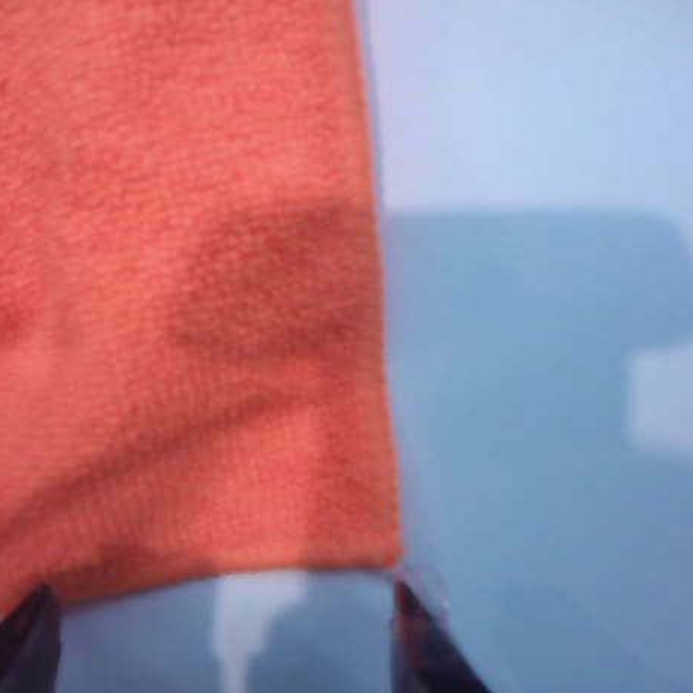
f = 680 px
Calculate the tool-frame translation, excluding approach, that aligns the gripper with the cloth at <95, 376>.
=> 0.024 m left, then 0.017 m up
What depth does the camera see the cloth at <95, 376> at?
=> Around 0.112 m
